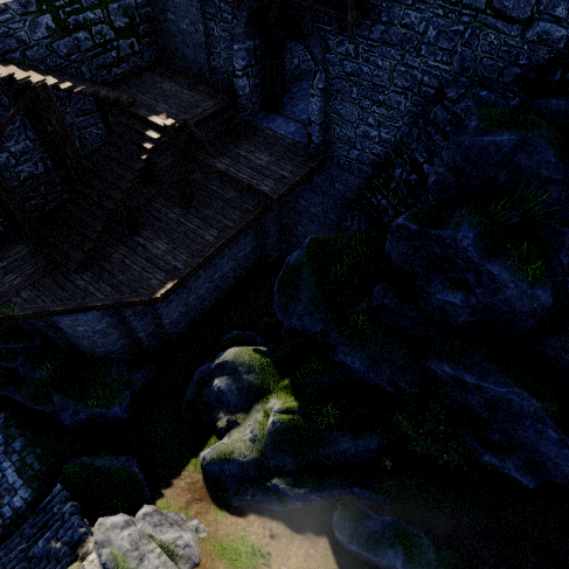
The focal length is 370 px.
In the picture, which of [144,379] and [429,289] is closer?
[429,289]

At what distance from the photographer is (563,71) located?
8.07 meters

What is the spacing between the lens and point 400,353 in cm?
999

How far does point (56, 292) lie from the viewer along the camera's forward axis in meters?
12.4

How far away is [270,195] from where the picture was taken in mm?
11955

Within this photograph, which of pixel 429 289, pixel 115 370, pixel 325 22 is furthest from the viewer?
pixel 115 370

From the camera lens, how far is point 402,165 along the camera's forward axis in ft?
37.5

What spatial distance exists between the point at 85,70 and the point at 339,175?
30.5 feet

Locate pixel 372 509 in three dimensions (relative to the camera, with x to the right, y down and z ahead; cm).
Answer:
(252, 648, 1026)

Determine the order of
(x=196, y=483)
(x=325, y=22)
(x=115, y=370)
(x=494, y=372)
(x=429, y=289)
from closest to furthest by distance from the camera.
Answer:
1. (x=494, y=372)
2. (x=429, y=289)
3. (x=325, y=22)
4. (x=196, y=483)
5. (x=115, y=370)

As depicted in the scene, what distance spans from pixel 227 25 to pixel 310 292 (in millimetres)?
9156

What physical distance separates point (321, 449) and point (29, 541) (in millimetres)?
8644

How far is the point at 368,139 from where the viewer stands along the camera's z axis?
12.1 m

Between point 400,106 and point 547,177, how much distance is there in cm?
496

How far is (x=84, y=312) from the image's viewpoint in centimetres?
1227

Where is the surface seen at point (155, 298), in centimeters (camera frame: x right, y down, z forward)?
(-417, 50, 1235)

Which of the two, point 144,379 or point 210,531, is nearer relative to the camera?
point 210,531

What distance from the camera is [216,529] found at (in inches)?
428

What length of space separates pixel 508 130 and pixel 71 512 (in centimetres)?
1456

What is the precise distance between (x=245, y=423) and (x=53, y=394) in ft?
22.9

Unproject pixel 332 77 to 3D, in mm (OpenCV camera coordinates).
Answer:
(1466, -6176, 11591)

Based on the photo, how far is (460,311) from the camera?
8.54m

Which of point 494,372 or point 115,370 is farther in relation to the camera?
point 115,370
